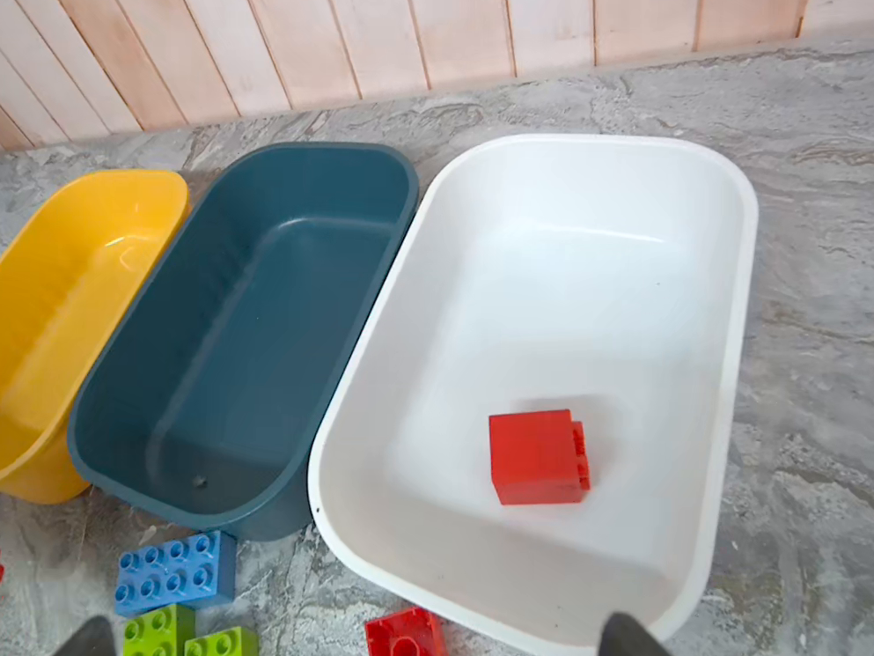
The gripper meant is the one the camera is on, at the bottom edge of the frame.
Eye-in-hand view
how far forward must the claw go to be level with the white tub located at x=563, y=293
Answer in centimetres. No need to be exact.
Answer: 25 centimetres
Would you say the smaller red lego located at x=539, y=466 is less than 11 centimetres from the gripper's fingertips? True or false?
Answer: false
From the jaws, how far left or right is the blue brick located at x=181, y=572 (centimetres)? No need to be exact.
Answer: left: 9 centimetres
From the wrist camera, does the white tub show up left or right of the gripper?
Answer: right
fingertips to the blue brick located at x=181, y=572, forward component along the approach axis only (centimetres)? No need to be exact.
Answer: 16 centimetres
